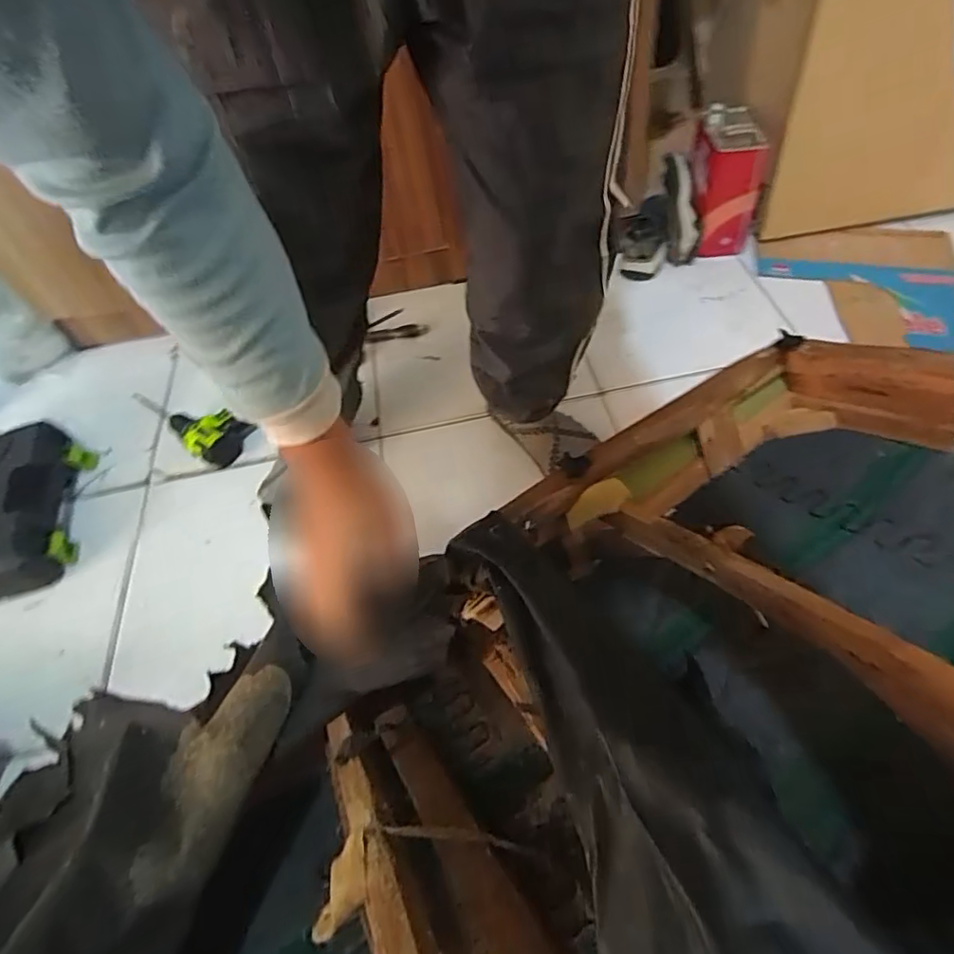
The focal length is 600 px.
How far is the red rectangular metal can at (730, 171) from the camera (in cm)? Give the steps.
Edges: (738, 106), (719, 257)
Actual size ≈ 31.5 cm
Size in pixels = √((738 - 719)² + (257 - 106)²) = 152 px
Distance from the camera = focal length × actual size / size in pixels = 600 × 31.5 / 152 = 124.3 cm
